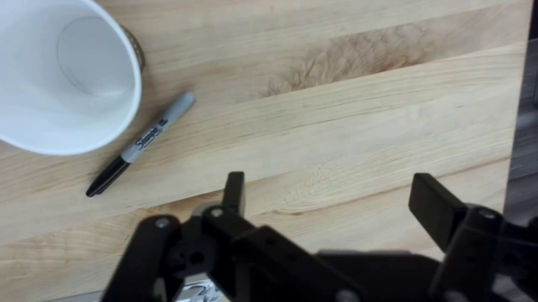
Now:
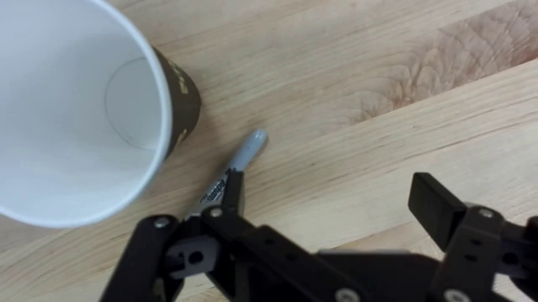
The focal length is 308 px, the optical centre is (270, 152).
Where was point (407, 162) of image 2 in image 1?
[295, 130]
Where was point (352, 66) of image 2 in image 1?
[266, 54]
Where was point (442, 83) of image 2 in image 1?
[326, 78]
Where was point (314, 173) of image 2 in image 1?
[228, 130]
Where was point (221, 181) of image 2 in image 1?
[154, 129]
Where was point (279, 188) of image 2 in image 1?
[201, 138]
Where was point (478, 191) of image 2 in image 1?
[338, 154]
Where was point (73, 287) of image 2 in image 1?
[12, 203]
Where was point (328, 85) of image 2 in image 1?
[246, 66]
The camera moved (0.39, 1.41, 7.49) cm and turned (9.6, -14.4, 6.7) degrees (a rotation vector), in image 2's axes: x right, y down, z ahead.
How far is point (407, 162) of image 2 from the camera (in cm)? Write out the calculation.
Same point in image 1: (295, 130)
Lens distortion: small
Without the rotation = (295, 130) rotated by (-9.6, 14.4, -6.7) degrees = (377, 174)
Disparity in x = 377 - 407 = -30 px
Pixels from centre = 377 - 270 = 107 px
Depth = (focal length × move right - pixels from centre × move ahead) / disparity = (308 × 0.39 - 107 × 7.49) / (-30) = (120.12 - 801.43) / (-30) = -681.31 / (-30) = 22.7 cm
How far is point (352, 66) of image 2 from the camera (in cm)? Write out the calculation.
Same point in image 1: (266, 54)
Lens distortion: small
Without the rotation = (266, 54) rotated by (-9.6, 14.4, -6.7) degrees = (335, 104)
Disparity in y = 104 - 66 = 38 px
Pixels from centre = 104 - 152 = -48 px
Depth = (focal length × move down - pixels from centre × move ahead) / disparity = (308 × 1.41 - (-48) × 7.49) / 38 = (434.28 - (-359.52)) / 38 = 793.8 / 38 = 20.9 cm
